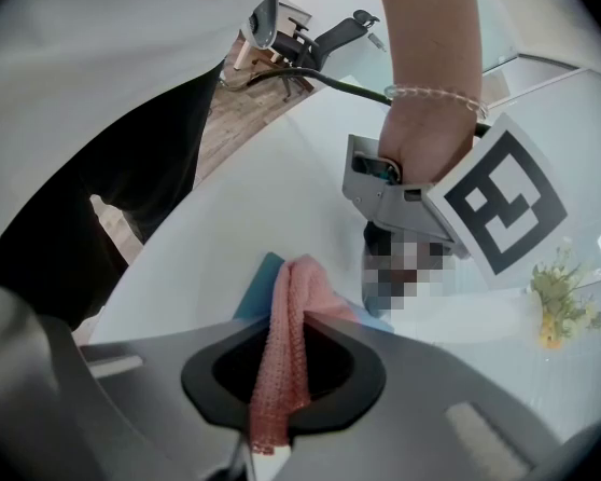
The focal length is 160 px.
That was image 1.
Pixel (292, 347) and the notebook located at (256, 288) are 4.4 centimeters apart.
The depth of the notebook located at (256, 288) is 10.5 centimeters.
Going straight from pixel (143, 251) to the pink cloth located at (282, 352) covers 9.8 centimeters.
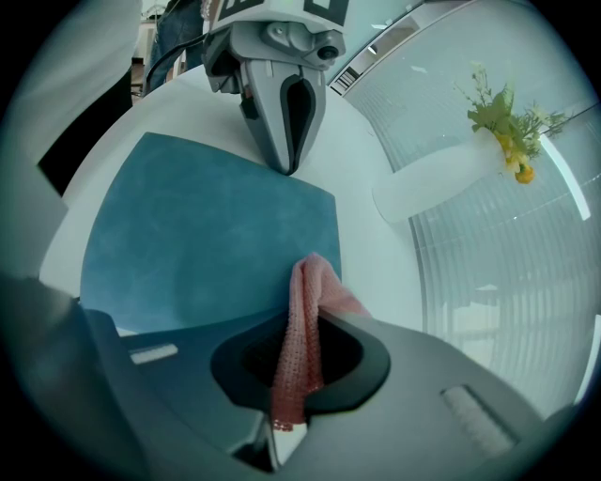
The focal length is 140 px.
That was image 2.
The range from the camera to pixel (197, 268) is 7.9 centimeters.
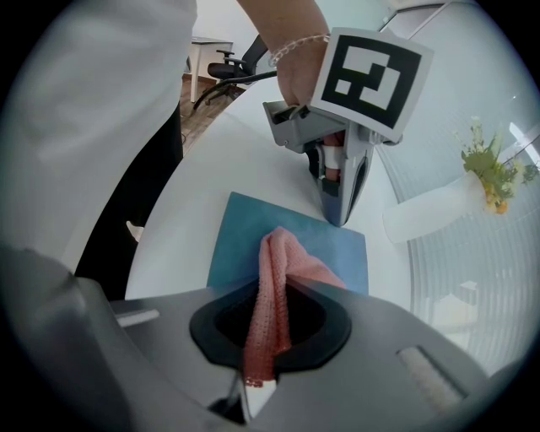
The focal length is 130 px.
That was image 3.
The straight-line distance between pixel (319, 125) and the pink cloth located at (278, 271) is 12.2 centimeters.
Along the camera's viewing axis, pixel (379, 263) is 19.9 centimeters out.
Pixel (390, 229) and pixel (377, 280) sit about 13.7 centimeters from each other.
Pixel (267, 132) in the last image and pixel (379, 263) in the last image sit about 32.7 centimeters from each other.
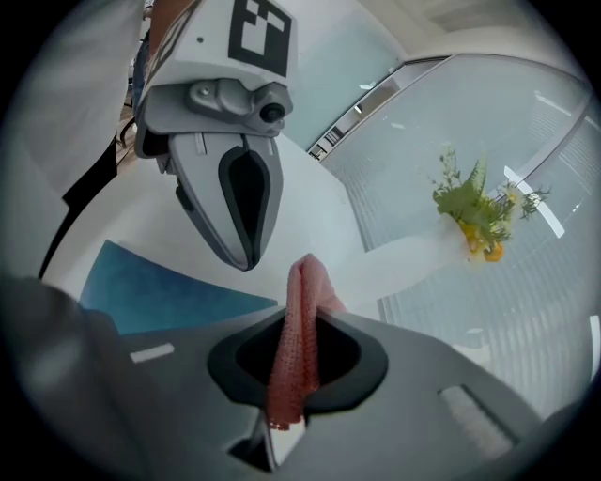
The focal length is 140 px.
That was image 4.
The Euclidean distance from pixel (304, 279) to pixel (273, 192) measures 8.2 centimeters.
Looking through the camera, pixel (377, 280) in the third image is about 18.2 centimeters away.
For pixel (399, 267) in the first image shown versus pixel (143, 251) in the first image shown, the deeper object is pixel (399, 267) in the first image shown.
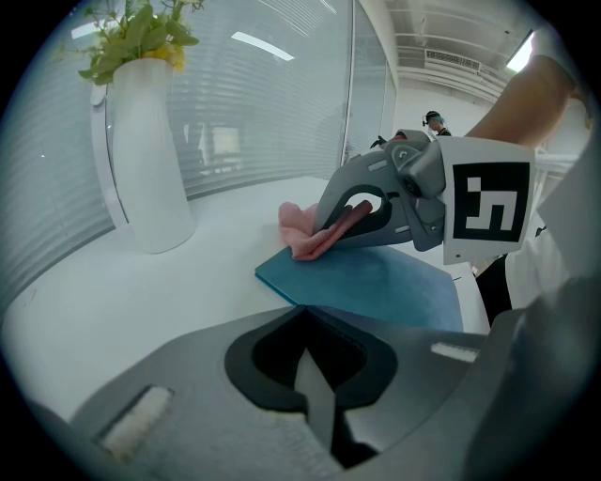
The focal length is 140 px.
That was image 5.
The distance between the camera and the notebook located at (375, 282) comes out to 13.8 centimeters.
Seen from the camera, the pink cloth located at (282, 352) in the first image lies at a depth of 7.5 centimeters.
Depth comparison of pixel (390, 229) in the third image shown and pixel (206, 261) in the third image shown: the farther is pixel (390, 229) in the third image shown.
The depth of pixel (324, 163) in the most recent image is 74.5 centimeters.
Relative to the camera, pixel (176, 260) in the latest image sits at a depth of 14.3 centimeters.
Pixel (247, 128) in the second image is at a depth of 14.6 centimeters.
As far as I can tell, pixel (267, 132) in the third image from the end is 19.9 centimeters from the camera.
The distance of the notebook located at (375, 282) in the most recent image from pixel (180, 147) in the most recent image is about 48.1 centimeters.
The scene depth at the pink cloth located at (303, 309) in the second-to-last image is 9.4 centimeters.
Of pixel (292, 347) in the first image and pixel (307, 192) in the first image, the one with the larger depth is pixel (307, 192) in the first image.
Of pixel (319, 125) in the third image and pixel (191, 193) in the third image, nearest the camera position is pixel (319, 125) in the third image.
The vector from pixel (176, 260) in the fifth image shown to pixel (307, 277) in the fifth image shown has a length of 16.3 centimeters.
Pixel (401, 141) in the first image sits 9.7 centimeters from the camera.
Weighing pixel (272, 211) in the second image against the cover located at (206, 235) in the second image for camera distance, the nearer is the cover located at (206, 235) in the second image.
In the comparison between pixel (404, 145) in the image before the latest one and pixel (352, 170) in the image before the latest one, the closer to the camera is pixel (404, 145) in the image before the latest one.
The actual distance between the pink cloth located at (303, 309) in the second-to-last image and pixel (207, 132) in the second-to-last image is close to 13.4 centimeters.
